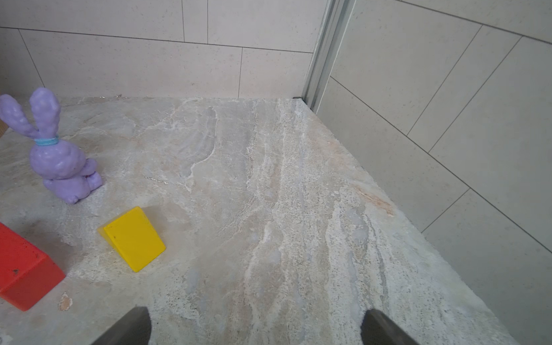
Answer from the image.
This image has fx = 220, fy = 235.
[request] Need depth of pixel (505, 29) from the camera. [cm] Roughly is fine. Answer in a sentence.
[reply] In this image, the depth of pixel (505, 29) is roughly 24 centimeters.
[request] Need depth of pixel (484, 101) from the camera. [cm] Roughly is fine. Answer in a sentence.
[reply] In this image, the depth of pixel (484, 101) is roughly 26 centimeters.
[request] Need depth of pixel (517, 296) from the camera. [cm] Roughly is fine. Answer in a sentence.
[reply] In this image, the depth of pixel (517, 296) is roughly 23 centimeters.
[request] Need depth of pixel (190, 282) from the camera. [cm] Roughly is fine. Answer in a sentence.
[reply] In this image, the depth of pixel (190, 282) is roughly 17 centimeters.
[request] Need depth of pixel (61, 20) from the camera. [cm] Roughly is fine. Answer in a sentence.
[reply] In this image, the depth of pixel (61, 20) is roughly 30 centimeters.
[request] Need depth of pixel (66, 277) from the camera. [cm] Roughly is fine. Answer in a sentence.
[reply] In this image, the depth of pixel (66, 277) is roughly 15 centimeters.
